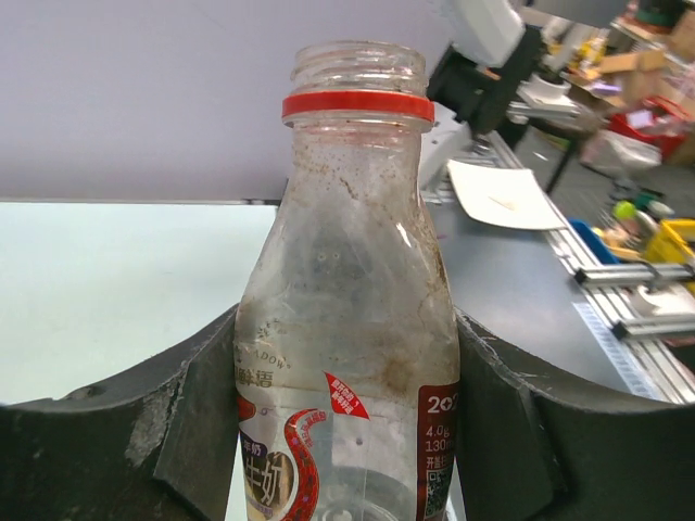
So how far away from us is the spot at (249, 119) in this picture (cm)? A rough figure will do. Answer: 74 centimeters.
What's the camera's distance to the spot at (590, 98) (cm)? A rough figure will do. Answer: 283 centimeters.
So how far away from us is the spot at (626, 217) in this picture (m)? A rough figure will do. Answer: 2.39 meters.
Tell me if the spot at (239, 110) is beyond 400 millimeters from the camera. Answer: Yes.
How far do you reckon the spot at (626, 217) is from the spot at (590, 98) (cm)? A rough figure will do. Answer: 96 centimeters.
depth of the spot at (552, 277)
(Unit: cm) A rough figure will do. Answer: 79 centimeters.
